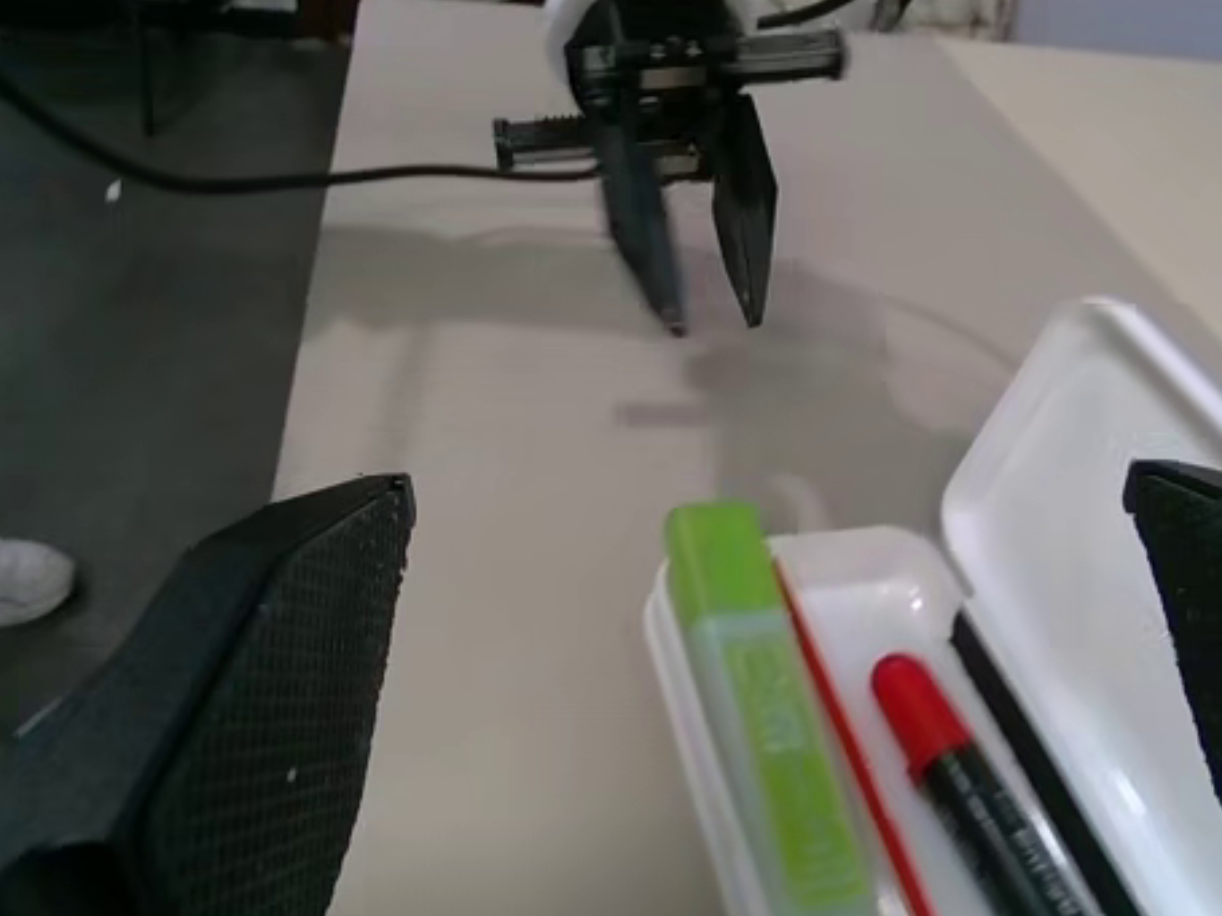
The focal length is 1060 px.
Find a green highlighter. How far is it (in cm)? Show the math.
Location: (745, 659)
Edges: (716, 739), (816, 707)
Apparent span = sqrt((816 - 716)**2 + (739 - 707)**2) = 105 px
Actual span ~ 2.7 cm
Depth = focal length * actual span / apparent span = 1060 * 2.7 / 105 = 27.3 cm
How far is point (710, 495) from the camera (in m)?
0.36
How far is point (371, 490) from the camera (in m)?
0.09
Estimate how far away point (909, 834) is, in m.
0.26
